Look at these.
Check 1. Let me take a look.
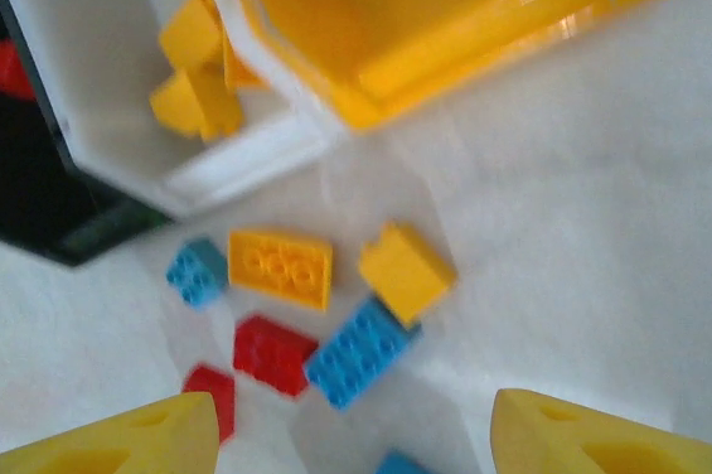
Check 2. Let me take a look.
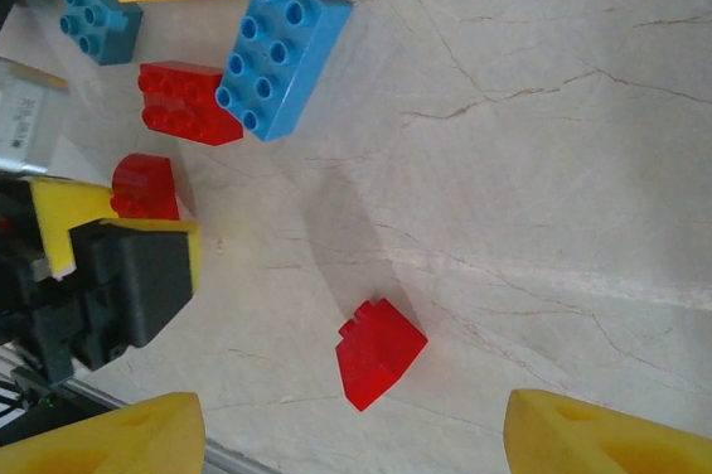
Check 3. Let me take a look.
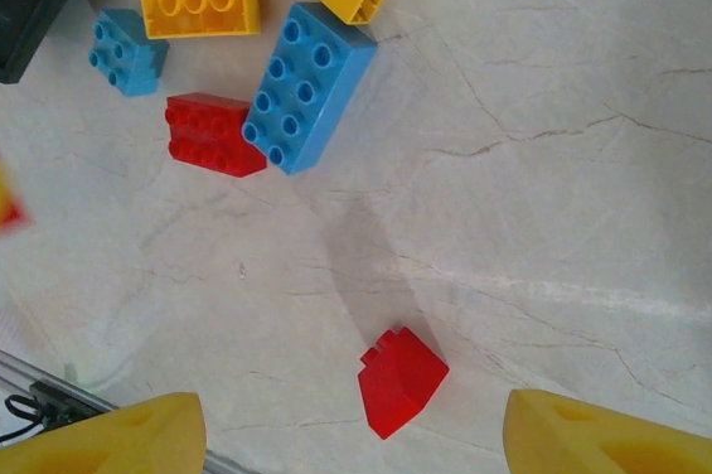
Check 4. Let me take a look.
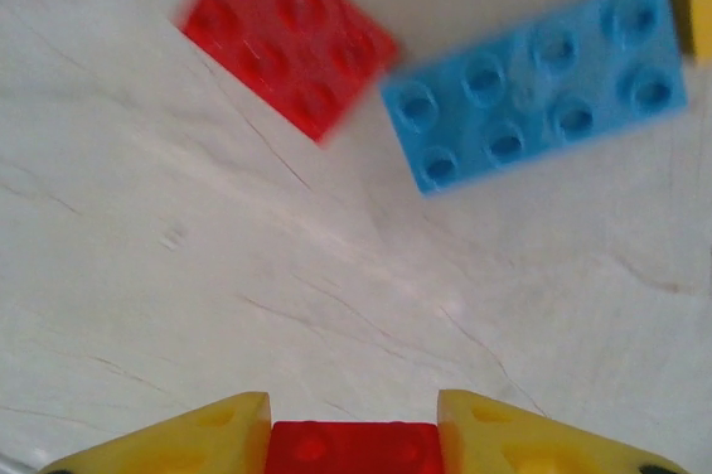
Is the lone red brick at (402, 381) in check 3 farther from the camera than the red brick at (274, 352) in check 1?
no

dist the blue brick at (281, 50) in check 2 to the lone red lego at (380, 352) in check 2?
about 12.7 cm

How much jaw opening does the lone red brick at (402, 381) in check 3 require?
about 4.1 cm

